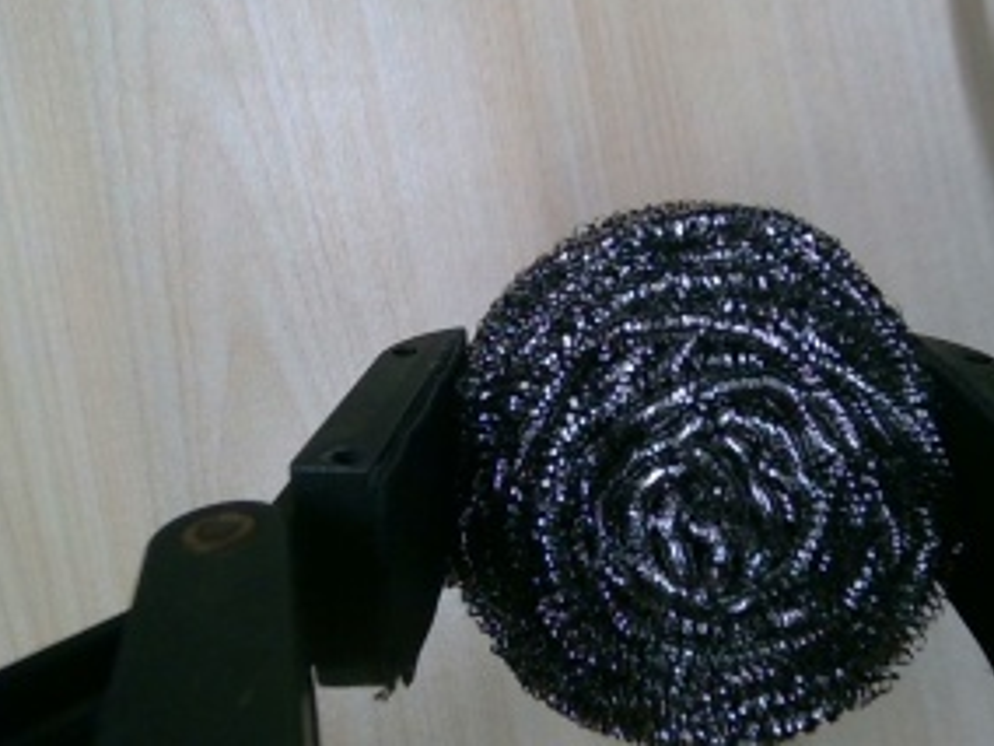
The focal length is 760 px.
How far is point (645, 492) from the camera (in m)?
0.066
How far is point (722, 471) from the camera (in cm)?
6.6
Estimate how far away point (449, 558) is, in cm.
8.2
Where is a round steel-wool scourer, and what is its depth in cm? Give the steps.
Location: (705, 548)
Endpoints: (477, 472), (946, 472)
Size in the image = 946 - 477 = 469 px
True size ≈ 4.4 cm
Distance = focal length × true size / size in the image = 760 × 4.4 / 469 = 7.1 cm
